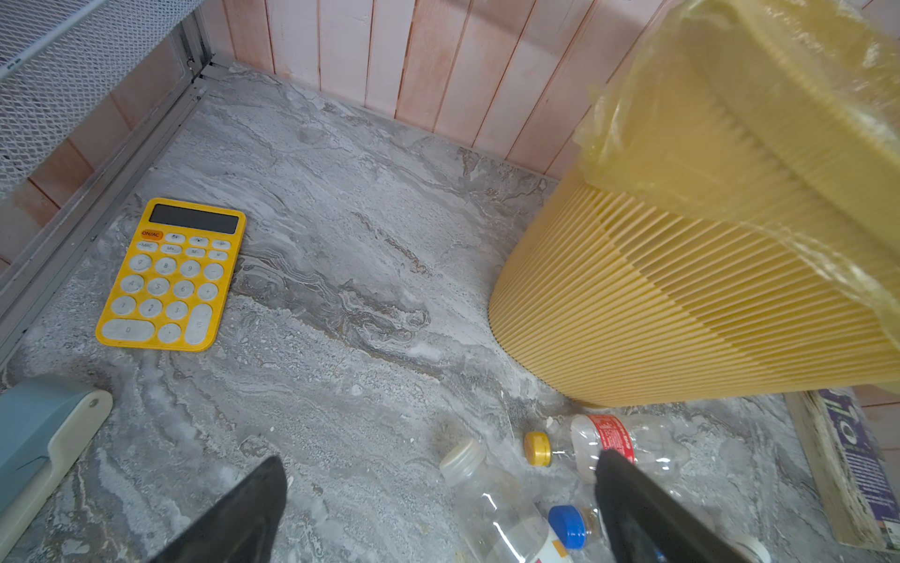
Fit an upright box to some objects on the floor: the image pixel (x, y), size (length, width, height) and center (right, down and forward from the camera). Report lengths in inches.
1. yellow calculator: [169, 291], [5.3, 3.4, 0.7], [-10.0, -0.3, 11.5] in

